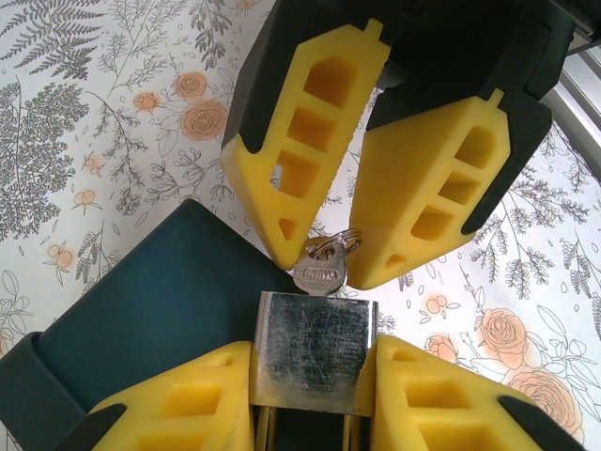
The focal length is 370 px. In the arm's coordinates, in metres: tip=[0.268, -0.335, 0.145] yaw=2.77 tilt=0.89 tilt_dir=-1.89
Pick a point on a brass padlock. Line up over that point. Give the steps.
Brass padlock: pixel (314, 347)
Going straight down, the gripper lands at: (310, 360)
Offset right in the image ≈ 0.002 m
Offset up in the image ≈ 0.002 m
Image right, in the arm's axes = (cos(yaw), sin(yaw)) = (cos(2.77), sin(2.77)) = (-0.932, 0.363)
Image up, in the arm's axes = (-sin(yaw), cos(yaw)) = (-0.363, -0.932)
Move = offset right × image right + offset up × image up = 0.002 × (-0.932, 0.363) + 0.002 × (-0.363, -0.932) = (-0.003, -0.001) m
New position = tip + move = (0.268, -0.335) + (-0.003, -0.001) = (0.265, -0.336) m
Length of the move = √((-0.003)² + (-0.001)²) = 0.003 m
Already lined up (within 0.02 m)? 0.003 < 0.02, so yes
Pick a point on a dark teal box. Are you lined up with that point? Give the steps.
Dark teal box: pixel (160, 310)
Going straight down, the gripper lands at: (310, 360)
Offset right in the image ≈ -0.042 m
Offset up in the image ≈ 0.015 m
Image right, in the arm's axes = (cos(yaw), sin(yaw)) = (cos(2.77), sin(2.77)) = (-0.932, 0.363)
Image up, in the arm's axes = (-sin(yaw), cos(yaw)) = (-0.363, -0.932)
Move = offset right × image right + offset up × image up = -0.042 × (-0.932, 0.363) + 0.015 × (-0.363, -0.932) = (0.034, -0.029) m
New position = tip + move = (0.268, -0.335) + (0.034, -0.029) = (0.302, -0.364) m
Length of the move = √(0.034² + (-0.029)²) = 0.045 m
Lined up (within 0.02 m)? 0.045 ≥ 0.02, so no
